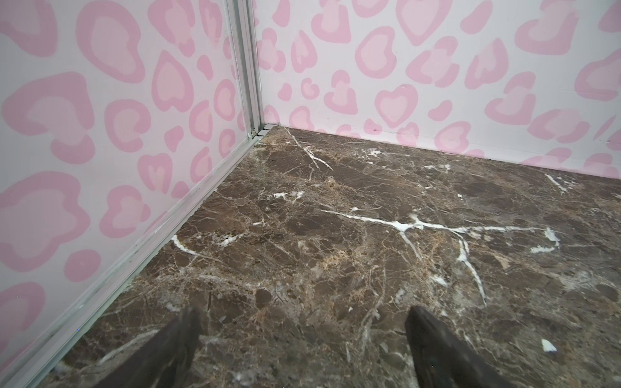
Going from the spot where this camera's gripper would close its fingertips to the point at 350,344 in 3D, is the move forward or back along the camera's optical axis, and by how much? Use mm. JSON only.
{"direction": "forward", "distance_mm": 83}

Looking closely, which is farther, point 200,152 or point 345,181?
point 200,152

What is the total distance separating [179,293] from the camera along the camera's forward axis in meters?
0.206

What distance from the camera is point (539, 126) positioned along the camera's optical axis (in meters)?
0.356

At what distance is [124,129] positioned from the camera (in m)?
0.265

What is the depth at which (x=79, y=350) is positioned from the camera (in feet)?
0.567

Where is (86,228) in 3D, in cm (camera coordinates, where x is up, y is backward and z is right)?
(-3.6, -24.4, -24.2)

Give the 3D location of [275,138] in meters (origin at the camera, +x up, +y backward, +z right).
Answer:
(0.100, -0.427, -0.052)

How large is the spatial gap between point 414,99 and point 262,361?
427 mm

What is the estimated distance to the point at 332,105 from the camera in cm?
44.5

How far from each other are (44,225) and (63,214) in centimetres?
1.7

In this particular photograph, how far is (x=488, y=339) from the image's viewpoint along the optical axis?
0.178 meters

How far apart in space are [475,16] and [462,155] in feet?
0.627

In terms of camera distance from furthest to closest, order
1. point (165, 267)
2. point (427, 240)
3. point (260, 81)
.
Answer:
point (260, 81), point (427, 240), point (165, 267)

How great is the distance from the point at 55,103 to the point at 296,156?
0.284 meters

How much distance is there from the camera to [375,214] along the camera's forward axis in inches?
11.03

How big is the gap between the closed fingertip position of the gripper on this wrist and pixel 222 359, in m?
0.120

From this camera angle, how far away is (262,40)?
41.8 centimetres

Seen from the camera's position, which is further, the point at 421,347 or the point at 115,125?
the point at 115,125

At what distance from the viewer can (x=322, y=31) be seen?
0.379 meters

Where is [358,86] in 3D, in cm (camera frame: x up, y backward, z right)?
(18.8, -40.9, 10.6)

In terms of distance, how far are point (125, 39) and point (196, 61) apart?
104 mm

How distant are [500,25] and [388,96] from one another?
162 millimetres

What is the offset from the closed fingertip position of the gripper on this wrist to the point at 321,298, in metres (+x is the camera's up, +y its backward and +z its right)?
(-0.041, -0.109, 0.019)

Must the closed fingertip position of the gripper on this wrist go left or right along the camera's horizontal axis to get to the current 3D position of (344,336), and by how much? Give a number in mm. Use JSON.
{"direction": "right", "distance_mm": 36}

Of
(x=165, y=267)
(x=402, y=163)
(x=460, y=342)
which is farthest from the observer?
(x=402, y=163)
